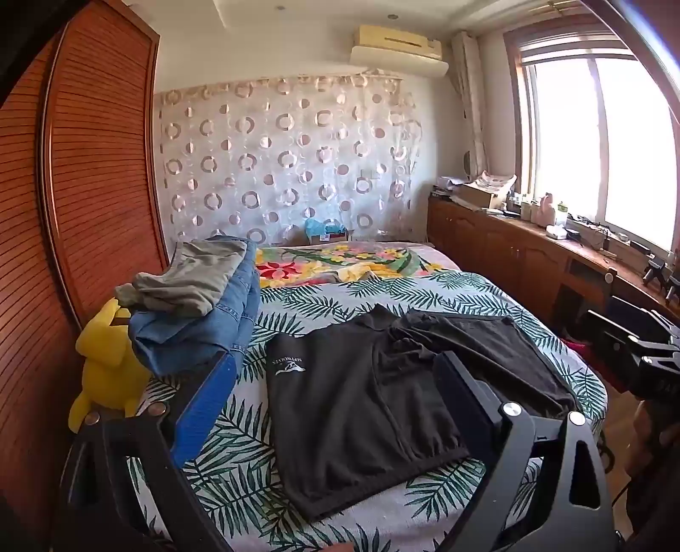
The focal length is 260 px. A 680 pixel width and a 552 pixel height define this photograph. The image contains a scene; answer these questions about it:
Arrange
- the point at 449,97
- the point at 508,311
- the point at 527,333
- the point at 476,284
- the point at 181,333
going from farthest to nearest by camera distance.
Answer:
the point at 449,97
the point at 476,284
the point at 508,311
the point at 527,333
the point at 181,333

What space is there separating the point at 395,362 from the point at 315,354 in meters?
0.11

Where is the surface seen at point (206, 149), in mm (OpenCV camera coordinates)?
(-1048, -1127, 1790)

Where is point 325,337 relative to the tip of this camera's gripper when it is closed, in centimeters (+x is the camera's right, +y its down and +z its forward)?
(-1.1, 4.4, 26.4)

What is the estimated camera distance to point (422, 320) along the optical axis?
1.357ft

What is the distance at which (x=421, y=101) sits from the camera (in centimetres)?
188.6

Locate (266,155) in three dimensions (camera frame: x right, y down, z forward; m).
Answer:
(-0.543, -1.071, 1.928)

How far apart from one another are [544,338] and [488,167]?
7.015 ft

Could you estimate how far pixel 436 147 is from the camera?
208.6cm

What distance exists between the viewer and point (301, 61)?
5.265 feet

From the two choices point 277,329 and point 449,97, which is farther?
point 449,97

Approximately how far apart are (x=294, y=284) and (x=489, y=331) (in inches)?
33.64

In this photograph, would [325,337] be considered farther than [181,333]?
Yes

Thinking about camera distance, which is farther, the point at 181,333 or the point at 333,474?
the point at 181,333

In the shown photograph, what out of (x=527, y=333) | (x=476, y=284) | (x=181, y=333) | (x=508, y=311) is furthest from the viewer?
(x=476, y=284)

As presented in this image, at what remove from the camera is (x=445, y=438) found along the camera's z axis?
0.23 m

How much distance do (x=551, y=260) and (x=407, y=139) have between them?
159.4 centimetres

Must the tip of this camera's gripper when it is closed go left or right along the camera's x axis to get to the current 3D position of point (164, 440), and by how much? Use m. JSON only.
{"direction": "left", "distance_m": 0.051}

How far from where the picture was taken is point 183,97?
4.962 ft

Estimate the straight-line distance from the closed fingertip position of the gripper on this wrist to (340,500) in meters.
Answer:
0.17

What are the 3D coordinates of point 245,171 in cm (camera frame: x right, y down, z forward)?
(-71.9, -94.2, 195.3)

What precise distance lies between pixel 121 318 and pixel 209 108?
194.4cm

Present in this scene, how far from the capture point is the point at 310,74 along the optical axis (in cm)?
167.6

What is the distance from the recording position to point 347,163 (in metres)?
2.07

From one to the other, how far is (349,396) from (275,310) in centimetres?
24.4

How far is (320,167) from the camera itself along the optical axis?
205.7cm

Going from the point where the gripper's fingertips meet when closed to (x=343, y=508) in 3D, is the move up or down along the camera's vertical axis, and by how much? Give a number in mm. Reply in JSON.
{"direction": "down", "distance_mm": 166}
